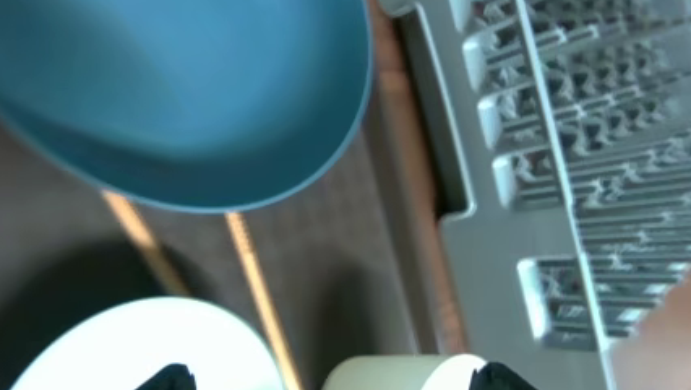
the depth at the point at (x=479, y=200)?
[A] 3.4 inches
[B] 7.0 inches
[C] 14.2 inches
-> C
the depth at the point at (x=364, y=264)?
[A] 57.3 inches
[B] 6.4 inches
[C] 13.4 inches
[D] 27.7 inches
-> C
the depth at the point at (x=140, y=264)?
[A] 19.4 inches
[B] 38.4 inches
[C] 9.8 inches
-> C
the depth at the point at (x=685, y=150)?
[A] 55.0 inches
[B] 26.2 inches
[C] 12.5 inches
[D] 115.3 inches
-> B
